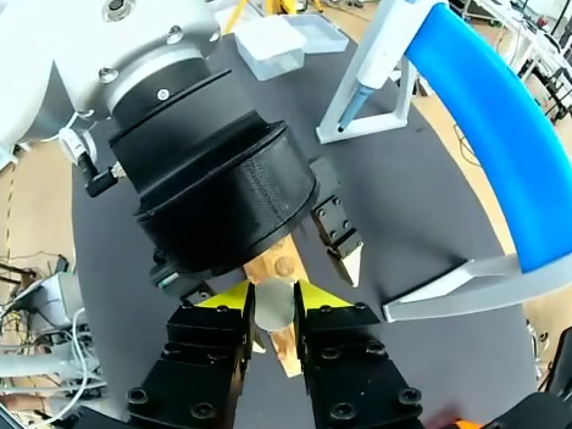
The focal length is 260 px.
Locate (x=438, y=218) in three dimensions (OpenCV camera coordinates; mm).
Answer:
(235, 12, 348)

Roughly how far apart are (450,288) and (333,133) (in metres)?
0.287

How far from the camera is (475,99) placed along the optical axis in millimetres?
141

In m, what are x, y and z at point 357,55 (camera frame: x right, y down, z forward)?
(0.081, -0.171, 0.234)

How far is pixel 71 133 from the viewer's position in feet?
0.387

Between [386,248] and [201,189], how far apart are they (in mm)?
324

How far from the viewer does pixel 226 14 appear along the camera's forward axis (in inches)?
54.07

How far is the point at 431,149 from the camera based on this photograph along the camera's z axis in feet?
1.262

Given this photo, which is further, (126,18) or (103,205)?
(103,205)

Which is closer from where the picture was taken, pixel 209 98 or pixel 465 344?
pixel 209 98

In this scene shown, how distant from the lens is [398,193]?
0.364 meters

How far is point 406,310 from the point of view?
0.266 metres

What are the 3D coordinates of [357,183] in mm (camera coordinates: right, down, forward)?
(107, -45, 371)

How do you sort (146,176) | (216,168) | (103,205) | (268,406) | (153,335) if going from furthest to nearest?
(103,205) > (153,335) > (268,406) > (146,176) > (216,168)

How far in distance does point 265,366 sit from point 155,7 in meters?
0.368

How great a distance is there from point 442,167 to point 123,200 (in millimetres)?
542

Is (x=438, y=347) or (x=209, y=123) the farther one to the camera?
(x=438, y=347)

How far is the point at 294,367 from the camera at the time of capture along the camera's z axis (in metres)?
0.284

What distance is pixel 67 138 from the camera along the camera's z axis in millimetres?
117

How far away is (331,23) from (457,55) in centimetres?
43.6

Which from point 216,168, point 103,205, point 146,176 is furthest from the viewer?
point 103,205

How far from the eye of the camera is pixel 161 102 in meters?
0.097

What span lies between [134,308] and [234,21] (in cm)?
180.7
